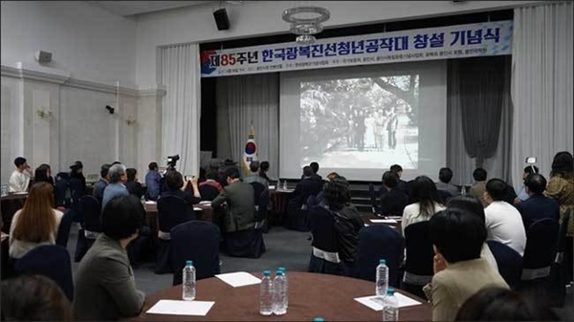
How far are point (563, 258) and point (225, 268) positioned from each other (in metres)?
3.41

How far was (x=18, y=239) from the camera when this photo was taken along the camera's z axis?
10.2ft

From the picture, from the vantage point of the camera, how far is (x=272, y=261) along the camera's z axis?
544cm

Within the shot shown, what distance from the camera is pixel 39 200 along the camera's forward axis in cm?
318

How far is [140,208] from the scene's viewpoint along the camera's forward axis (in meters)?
2.08

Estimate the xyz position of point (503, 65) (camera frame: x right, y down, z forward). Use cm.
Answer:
(431, -190, 877)

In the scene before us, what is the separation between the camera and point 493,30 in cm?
748

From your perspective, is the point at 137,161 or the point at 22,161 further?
the point at 137,161

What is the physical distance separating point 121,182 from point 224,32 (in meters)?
5.35

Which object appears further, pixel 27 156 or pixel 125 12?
pixel 125 12

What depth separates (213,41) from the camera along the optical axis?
9875 millimetres

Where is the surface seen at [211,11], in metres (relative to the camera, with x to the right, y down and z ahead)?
(-1.64, -3.25, 9.61)

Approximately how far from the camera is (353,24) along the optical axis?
845 centimetres

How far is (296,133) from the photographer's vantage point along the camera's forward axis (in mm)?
10461

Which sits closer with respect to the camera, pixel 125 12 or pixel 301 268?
pixel 301 268

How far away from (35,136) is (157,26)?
381 cm

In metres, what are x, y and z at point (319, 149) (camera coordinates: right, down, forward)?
(0.74, -0.27, 10.19)

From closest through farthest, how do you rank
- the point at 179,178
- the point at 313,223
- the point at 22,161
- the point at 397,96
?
the point at 313,223 < the point at 179,178 < the point at 22,161 < the point at 397,96

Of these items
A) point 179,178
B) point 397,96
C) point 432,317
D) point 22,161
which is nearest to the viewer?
point 432,317

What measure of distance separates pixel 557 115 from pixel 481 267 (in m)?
6.77

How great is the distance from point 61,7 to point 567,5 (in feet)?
29.9

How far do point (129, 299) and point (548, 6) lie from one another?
7.98 meters

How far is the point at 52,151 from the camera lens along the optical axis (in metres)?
8.41
